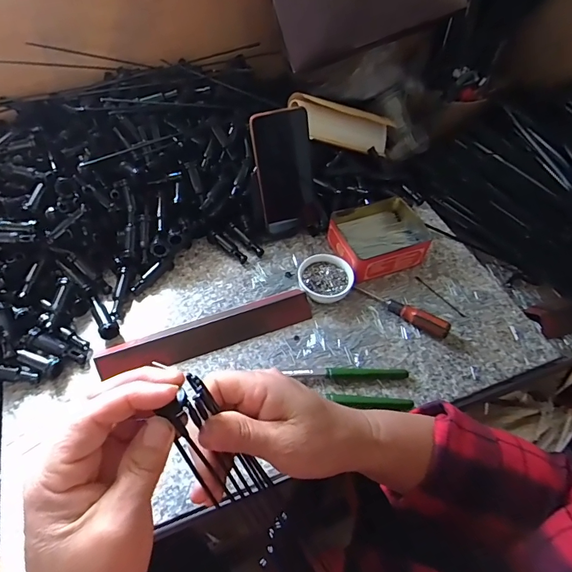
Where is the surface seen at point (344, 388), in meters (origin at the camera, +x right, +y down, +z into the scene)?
(0.069, 0.119, 0.475)

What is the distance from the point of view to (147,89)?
0.616m

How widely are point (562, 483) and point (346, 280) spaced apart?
0.313m

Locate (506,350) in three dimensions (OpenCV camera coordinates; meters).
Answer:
(0.278, 0.081, 0.514)

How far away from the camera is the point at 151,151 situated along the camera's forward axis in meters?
0.595

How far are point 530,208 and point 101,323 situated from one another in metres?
0.636

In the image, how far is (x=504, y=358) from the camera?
50.8 cm

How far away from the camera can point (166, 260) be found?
1.849 feet

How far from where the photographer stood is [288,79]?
713 mm

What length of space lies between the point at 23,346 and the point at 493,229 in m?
0.669

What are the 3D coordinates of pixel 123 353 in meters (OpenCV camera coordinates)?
(-0.191, 0.079, 0.478)

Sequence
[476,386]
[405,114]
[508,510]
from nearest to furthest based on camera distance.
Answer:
[508,510]
[476,386]
[405,114]

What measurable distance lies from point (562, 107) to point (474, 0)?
22.8 cm

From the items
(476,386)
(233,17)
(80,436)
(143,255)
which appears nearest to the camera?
(80,436)

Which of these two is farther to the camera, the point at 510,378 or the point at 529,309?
the point at 529,309

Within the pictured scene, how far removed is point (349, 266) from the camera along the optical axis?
0.554m

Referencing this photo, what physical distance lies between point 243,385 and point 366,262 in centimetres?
32.9

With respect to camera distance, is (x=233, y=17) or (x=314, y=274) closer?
(x=314, y=274)

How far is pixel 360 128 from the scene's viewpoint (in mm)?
701

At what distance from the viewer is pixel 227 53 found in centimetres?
68.1

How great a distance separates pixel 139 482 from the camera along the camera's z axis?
0.665 feet

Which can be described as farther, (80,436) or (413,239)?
(413,239)

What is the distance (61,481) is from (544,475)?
335mm
